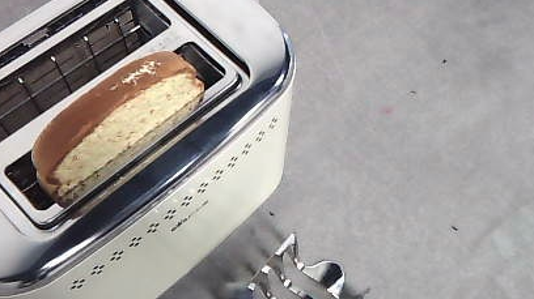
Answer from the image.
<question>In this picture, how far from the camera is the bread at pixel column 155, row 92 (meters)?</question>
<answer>It's 0.320 m away.</answer>
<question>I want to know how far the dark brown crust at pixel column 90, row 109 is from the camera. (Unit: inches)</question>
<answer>Its depth is about 12.0 in.</answer>
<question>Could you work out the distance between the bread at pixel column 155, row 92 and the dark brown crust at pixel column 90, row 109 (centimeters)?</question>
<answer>approx 3.5 cm</answer>
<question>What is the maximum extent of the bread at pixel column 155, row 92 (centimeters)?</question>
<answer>10.2 cm or so.</answer>
